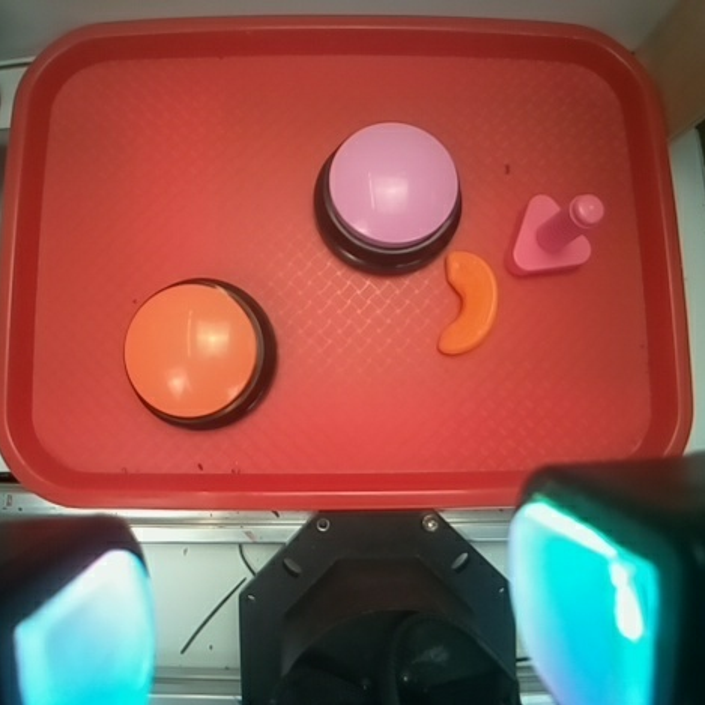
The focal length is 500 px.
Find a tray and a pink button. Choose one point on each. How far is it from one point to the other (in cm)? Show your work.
Tray: pixel (329, 468), depth ≈ 29.7 cm
Pink button: pixel (394, 185), depth ≈ 28.0 cm
Difference across the image ≈ 16.8 cm
Depth difference = 29.7 − 28.0 = 1.7 cm
Total distance = √(difference across the image² + depth difference²) = √(16.8² + 1.7²) = 16.9 cm
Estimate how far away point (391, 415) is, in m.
0.299
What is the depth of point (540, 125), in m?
0.314
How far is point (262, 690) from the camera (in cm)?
27.0
